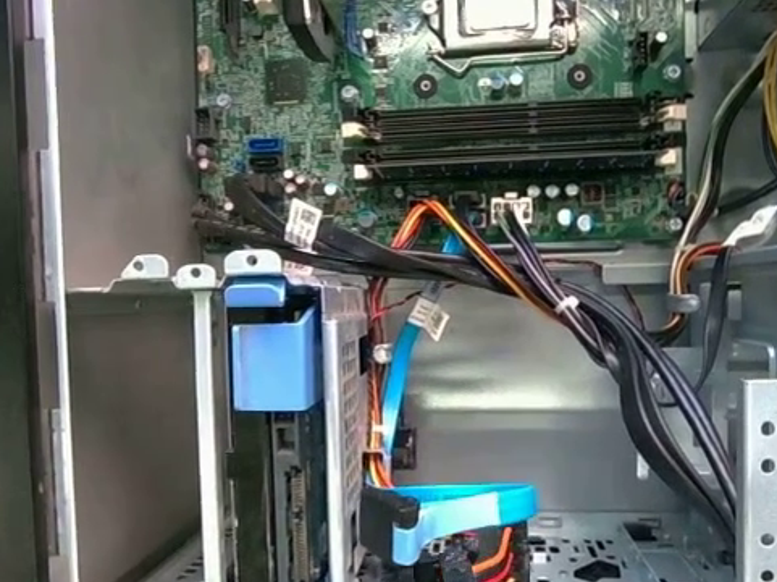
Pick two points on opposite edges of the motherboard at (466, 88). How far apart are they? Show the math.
Actual span: about 24.3 cm
Opposite edges: (199, 88), (687, 88)
Span in pixels = 687 - 199 = 488 px
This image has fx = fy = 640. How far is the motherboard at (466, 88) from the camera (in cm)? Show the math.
Distance from the camera = focal length * actual span / span in pixels = 640 * 24.3 / 488 = 31.9 cm
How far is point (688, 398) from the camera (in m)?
0.229
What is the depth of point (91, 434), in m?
0.238
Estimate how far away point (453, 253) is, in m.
0.278
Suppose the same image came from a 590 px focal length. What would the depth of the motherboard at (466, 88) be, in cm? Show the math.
Distance from the camera = focal length * actual span / span in pixels = 590 * 24.3 / 488 = 29.4 cm
